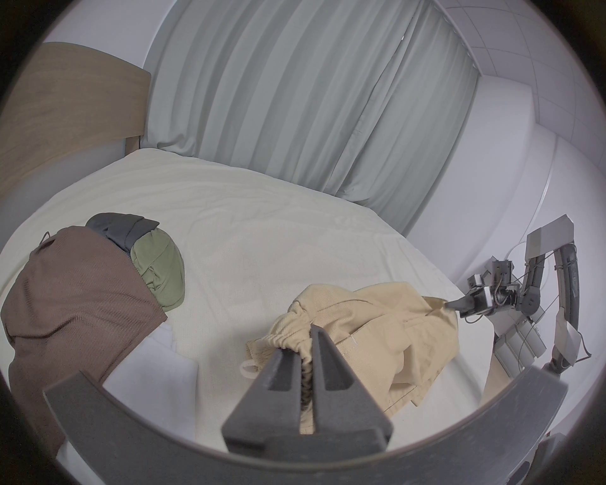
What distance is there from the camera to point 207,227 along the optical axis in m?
0.370

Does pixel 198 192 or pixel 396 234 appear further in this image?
pixel 396 234

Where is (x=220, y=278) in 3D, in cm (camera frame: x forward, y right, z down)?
(27.5, -15.0, 6.4)

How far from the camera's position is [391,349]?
112 mm

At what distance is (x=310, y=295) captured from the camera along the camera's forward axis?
0.104 metres

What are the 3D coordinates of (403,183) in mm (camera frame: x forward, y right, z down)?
(1487, 1050, -617)

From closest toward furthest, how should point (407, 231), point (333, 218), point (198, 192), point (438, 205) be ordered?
point (198, 192), point (333, 218), point (438, 205), point (407, 231)

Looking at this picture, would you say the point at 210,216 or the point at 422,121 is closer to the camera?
the point at 210,216

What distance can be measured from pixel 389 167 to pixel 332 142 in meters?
0.600

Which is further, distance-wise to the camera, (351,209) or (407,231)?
(407,231)

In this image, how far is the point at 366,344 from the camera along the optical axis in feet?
0.313

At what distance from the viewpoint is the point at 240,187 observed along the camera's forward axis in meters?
0.683

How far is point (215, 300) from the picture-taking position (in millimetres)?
237

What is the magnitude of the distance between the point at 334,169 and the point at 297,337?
4.410ft

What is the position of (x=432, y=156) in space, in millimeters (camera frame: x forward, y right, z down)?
(1360, 1408, -936)

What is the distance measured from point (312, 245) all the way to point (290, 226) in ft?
0.349

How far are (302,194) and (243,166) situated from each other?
18.81 inches

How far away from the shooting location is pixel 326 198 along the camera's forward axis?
1168 mm

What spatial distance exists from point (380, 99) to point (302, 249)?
1.320 m

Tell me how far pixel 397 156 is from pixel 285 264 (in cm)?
152.5

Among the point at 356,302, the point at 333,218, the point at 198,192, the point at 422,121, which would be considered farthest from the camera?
the point at 422,121

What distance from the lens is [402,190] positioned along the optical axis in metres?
1.537

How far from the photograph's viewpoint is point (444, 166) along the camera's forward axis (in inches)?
57.69
